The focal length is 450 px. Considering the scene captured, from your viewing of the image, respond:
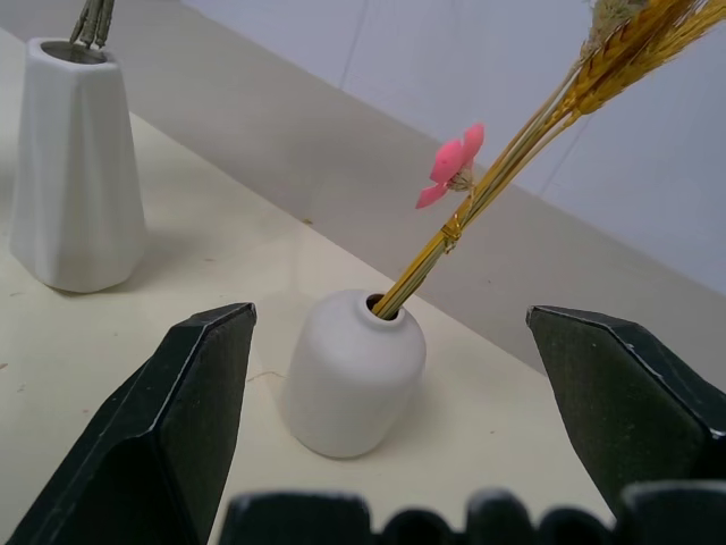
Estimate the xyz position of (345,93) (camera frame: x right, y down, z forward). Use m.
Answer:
(-0.026, -0.322, 0.798)

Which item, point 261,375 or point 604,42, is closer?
point 604,42

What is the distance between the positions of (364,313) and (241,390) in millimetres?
138

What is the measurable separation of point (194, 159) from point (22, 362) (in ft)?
0.955

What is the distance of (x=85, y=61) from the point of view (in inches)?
9.49

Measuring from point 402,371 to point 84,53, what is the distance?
241mm

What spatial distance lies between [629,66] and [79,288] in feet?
1.057

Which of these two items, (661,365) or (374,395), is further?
(374,395)

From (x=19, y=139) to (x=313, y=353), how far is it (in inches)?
7.85

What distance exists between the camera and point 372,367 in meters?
0.222

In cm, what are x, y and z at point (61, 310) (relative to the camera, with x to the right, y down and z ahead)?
(-19.2, 2.4, 28.5)

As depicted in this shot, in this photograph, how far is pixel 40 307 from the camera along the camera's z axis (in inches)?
11.10

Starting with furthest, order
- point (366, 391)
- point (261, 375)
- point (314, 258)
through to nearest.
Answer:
point (314, 258)
point (261, 375)
point (366, 391)

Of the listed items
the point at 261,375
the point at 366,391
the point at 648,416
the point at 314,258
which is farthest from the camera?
the point at 314,258

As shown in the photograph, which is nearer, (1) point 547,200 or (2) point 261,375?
(2) point 261,375

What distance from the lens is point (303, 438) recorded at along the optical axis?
10.19 inches

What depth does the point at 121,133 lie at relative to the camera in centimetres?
25.3

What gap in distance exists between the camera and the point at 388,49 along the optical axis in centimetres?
73.7

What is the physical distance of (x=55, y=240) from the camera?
262 mm

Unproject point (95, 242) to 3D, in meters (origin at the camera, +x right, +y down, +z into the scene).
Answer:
(-0.162, -0.019, 0.272)

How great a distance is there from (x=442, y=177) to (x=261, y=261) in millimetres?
225

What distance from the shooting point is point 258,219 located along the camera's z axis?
0.435 meters

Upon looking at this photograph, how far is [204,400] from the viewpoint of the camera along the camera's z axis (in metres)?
0.070
